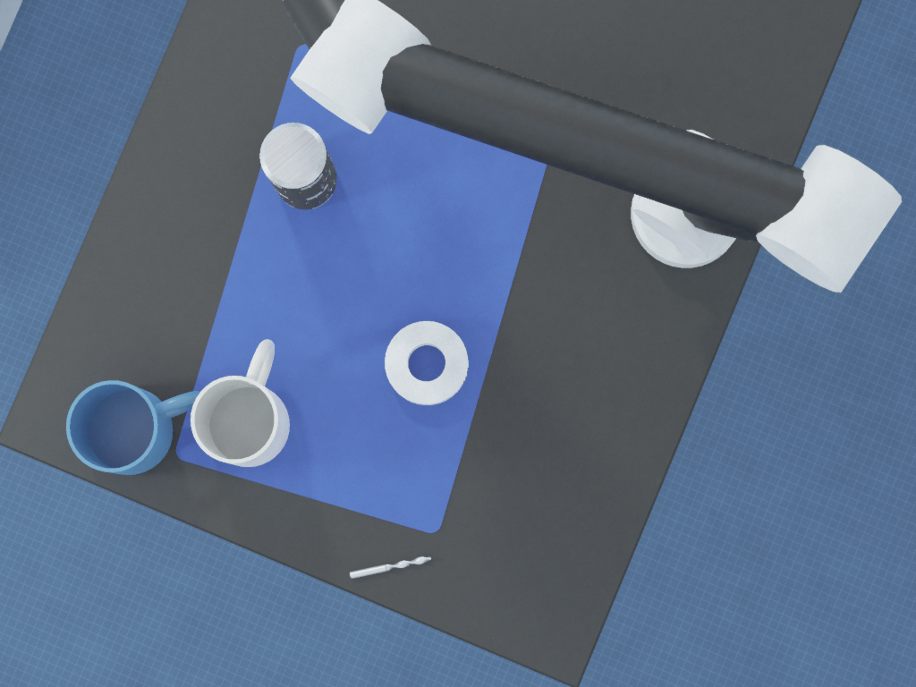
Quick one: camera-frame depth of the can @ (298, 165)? approx. 1.92 m
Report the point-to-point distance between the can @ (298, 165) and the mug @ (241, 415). approx. 0.24 m
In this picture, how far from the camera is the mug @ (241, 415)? approx. 2.03 m
